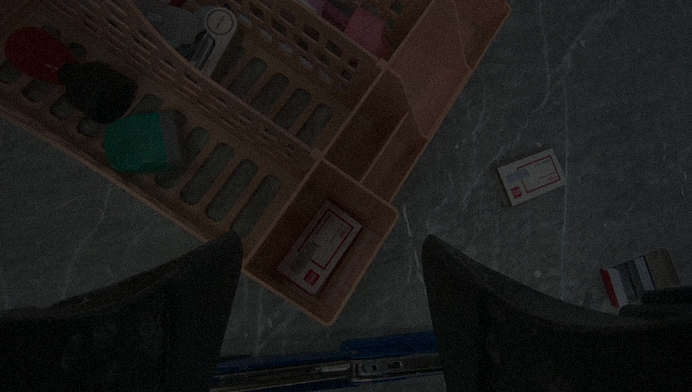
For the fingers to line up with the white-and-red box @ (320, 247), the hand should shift 0.6 inches to the left.
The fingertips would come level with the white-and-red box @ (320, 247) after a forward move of 2.7 inches.
